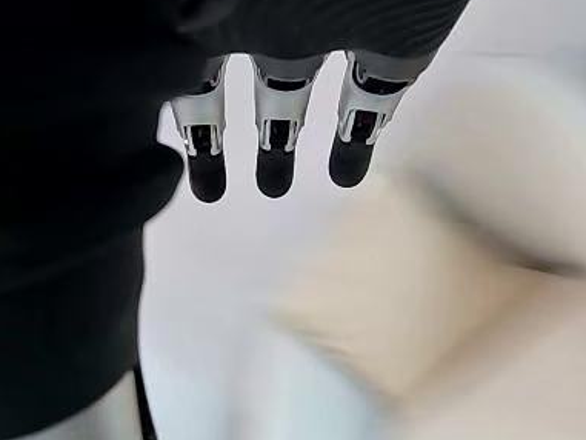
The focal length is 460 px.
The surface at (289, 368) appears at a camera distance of 88.8 centimetres.
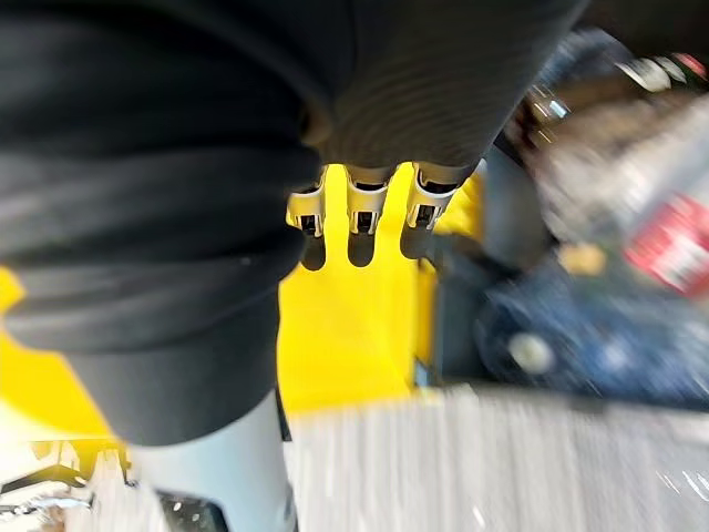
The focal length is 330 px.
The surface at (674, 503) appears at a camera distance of 43.6 centimetres.
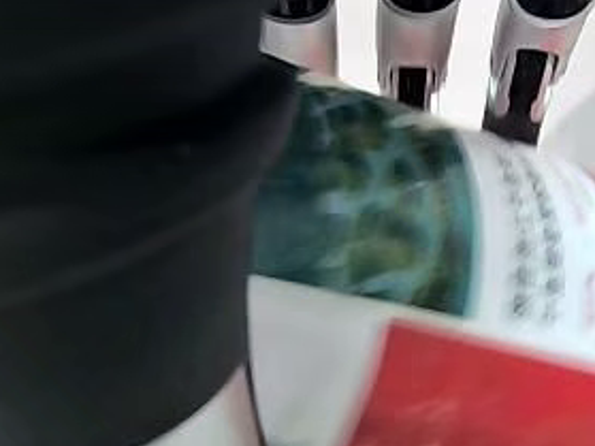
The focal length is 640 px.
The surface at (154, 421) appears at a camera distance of 6.6 centimetres.
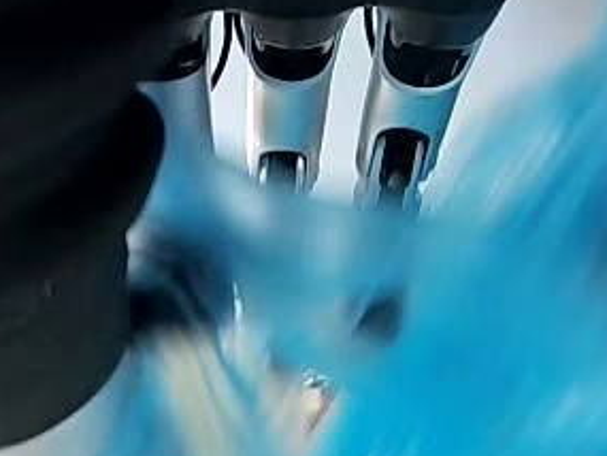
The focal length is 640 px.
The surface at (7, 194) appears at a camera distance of 6.4 centimetres.
